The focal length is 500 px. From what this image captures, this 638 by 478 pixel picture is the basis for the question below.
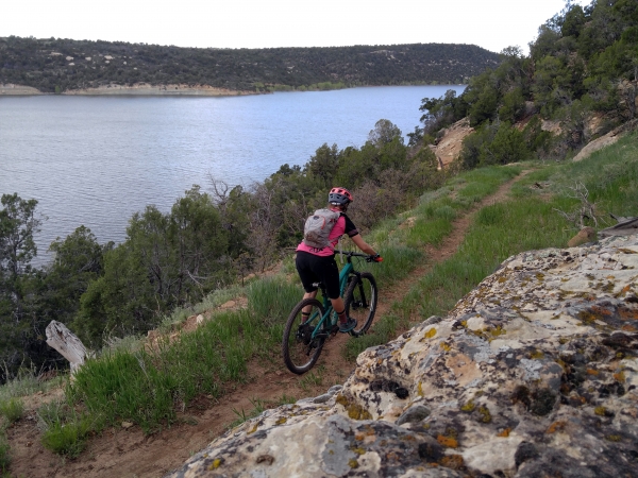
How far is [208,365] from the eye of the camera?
4.82 meters

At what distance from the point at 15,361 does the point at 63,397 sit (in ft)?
52.5

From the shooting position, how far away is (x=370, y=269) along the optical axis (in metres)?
7.41

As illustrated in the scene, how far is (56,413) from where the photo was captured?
414 cm

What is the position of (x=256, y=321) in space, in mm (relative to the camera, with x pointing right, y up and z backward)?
(-701, -934, -5692)

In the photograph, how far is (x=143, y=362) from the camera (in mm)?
4505

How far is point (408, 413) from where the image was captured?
178cm

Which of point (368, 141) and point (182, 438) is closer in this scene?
point (182, 438)

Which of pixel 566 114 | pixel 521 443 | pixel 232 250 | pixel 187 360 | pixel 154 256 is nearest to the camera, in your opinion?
pixel 521 443

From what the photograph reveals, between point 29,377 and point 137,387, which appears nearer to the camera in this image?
point 137,387

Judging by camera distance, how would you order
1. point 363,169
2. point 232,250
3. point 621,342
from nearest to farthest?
1. point 621,342
2. point 232,250
3. point 363,169

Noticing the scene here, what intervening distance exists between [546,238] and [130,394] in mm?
6204

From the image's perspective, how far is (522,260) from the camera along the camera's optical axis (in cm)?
379

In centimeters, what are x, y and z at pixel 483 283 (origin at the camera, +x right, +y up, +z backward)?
(128, -34, -382)

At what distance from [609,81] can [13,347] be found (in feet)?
106

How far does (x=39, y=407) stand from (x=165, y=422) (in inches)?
44.8

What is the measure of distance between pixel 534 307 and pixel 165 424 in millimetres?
3121

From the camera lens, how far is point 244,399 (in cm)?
460

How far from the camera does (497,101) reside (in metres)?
47.9

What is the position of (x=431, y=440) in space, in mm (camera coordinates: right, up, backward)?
(357, -640, -1568)

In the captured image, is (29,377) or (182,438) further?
(29,377)

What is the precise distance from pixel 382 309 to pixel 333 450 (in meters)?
5.00

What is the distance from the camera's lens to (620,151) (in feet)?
49.5
